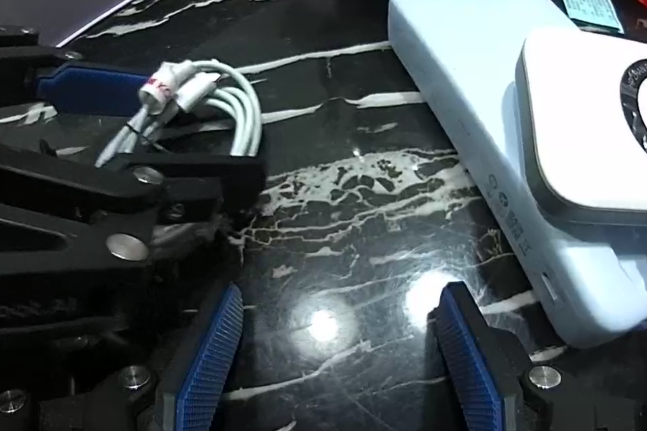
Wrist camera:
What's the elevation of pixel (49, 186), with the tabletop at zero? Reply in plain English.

Measured up from the tabletop, pixel (49, 186) is at 6.9 cm.

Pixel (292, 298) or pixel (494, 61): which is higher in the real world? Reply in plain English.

The one that's higher is pixel (494, 61).

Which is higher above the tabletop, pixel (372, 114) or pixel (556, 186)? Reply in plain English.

The one that's higher is pixel (556, 186).

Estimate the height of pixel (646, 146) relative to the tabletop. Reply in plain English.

Pixel (646, 146) is 4.9 cm above the tabletop.

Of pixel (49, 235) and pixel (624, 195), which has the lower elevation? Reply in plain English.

The one that's lower is pixel (624, 195).

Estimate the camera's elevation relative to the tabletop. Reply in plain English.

The lens's height over the tabletop is 13.3 cm.

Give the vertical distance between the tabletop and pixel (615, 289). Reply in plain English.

Measured up from the tabletop, pixel (615, 289) is at 2.9 cm.

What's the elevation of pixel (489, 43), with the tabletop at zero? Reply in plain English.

Pixel (489, 43) is 2.9 cm above the tabletop.

